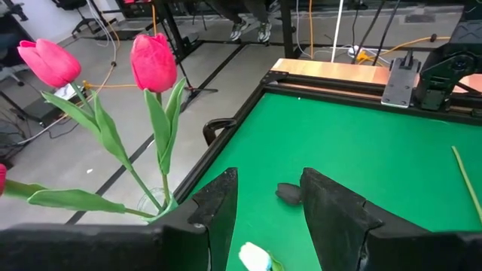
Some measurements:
Prompt: If this image loads line by line from the top down, which of the green stem at (72, 83) or the white tulip at (254, 257) appears on screen first?
Response: The green stem

Prompt: If a horizontal line sweeps down the photo from its top edge, which would it touch first, the white tulip at (254, 257) or the green leaf at (76, 199)?
Response: The green leaf

Prompt: To list the green leaf at (76, 199) ahead of the white tulip at (254, 257) when naming things across the image from one edge to the other, which edge, left or right, do you begin at?
Response: Left

Prompt: A puck slides from the green leaf at (76, 199) horizontally toward the left border of the image. Will it go over the image's central vertical line?
Response: No

Prompt: Does the green leaf at (76, 199) fail to be nearer the camera than the white tulip at (254, 257)?
Response: No

Prompt: If someone meant to list the green stem at (72, 83) and the white tulip at (254, 257) from left to right but mistakenly went right to left, which would they name first, the white tulip at (254, 257) or the green stem at (72, 83)?
Response: The white tulip

